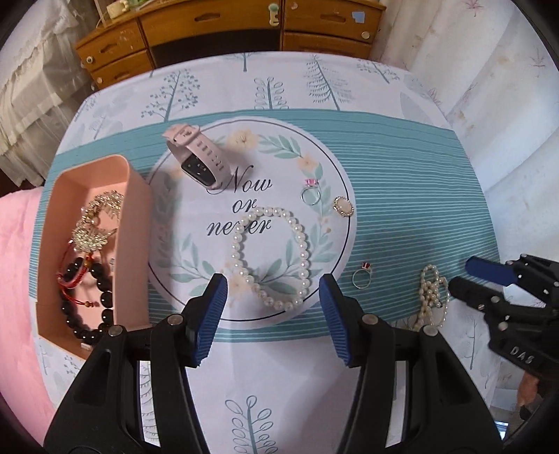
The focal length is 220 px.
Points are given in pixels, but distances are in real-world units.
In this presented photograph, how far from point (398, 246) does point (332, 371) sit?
0.405 feet

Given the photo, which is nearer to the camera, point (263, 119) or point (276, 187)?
point (276, 187)

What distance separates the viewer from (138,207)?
148 millimetres

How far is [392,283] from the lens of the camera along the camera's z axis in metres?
0.16

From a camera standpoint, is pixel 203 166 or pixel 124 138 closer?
pixel 203 166

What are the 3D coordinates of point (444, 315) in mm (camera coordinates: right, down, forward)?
(171, 95, 149)

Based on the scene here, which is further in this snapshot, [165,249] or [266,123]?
[266,123]

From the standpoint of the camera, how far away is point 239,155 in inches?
7.76

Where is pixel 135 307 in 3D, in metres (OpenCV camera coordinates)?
(-0.103, 0.065, 0.124)

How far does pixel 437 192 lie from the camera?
0.627 feet

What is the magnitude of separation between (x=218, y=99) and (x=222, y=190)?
12.9 centimetres

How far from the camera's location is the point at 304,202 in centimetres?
18.3

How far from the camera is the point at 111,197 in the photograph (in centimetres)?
17.5

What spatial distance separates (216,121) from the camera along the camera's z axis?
0.21 meters

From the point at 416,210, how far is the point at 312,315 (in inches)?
5.73

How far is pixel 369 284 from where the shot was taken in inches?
6.32

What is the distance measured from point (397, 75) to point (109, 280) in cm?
49.6

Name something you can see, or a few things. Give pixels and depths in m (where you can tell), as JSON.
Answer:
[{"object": "dark bead bracelet", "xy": [89, 304]}, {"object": "pink-stone ring", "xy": [311, 191]}, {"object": "pink box", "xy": [138, 223], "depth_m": 0.148}, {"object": "round pearl bracelet", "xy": [270, 255]}, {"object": "pink watch", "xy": [198, 159]}, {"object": "pink quilt", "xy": [14, 279]}]
